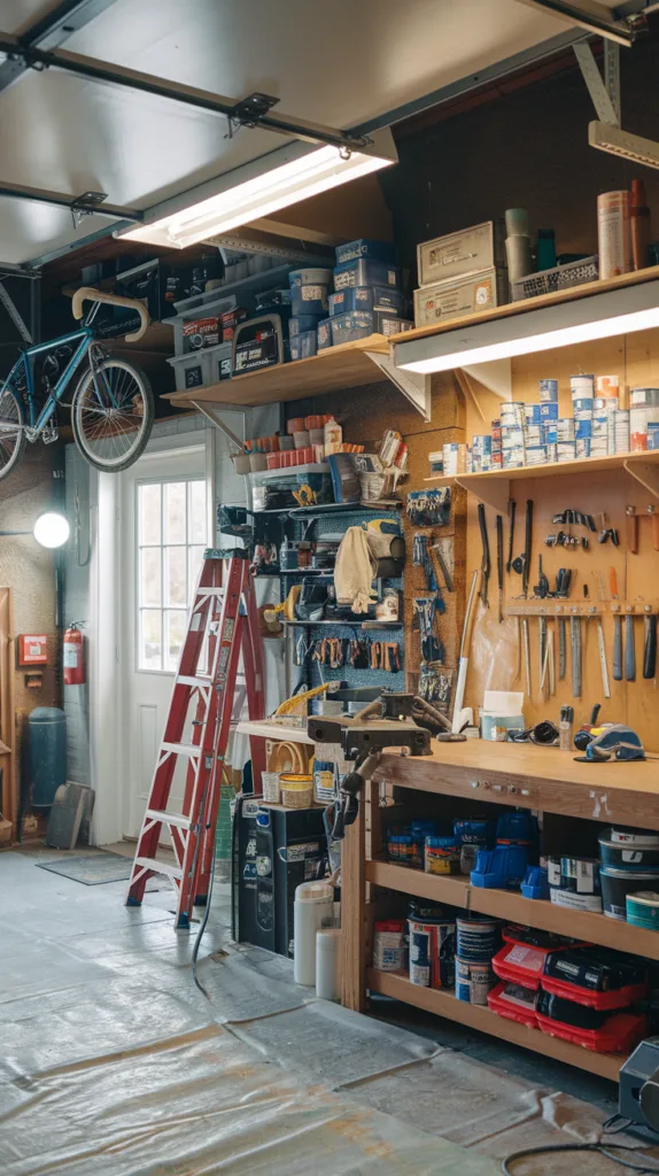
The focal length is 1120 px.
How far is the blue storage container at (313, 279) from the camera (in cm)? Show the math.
Edge pixels: (288, 280), (332, 275)
Actual span ≈ 19.2 cm
Apparent span = √((332 − 288)² + (280 − 275)²) = 44 px
Distance = focal length × actual span ÷ apparent span = 1120 × 19.2 ÷ 44 = 488.7 cm
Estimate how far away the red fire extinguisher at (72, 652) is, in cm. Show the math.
Edge pixels: (72, 626), (74, 685)
Actual span ≈ 37.1 cm
Apparent span = √((74 − 72)² + (685 − 626)²) = 59 px
Distance = focal length × actual span ÷ apparent span = 1120 × 37.1 ÷ 59 = 704.3 cm
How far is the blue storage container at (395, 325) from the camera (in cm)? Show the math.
Edge pixels: (374, 322), (412, 327)
Actual span ≈ 16.2 cm
Apparent span = √((412 − 374)² + (327 − 322)²) = 38 px
Distance = focal length × actual span ÷ apparent span = 1120 × 16.2 ÷ 38 = 477.5 cm
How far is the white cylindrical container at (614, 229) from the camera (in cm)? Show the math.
Edge pixels: (612, 191), (614, 277)
Actual span ≈ 28.0 cm
Apparent span = √((614 − 612)² + (277 − 191)²) = 86 px
Distance = focal length × actual span ÷ apparent span = 1120 × 28.0 ÷ 86 = 364.7 cm
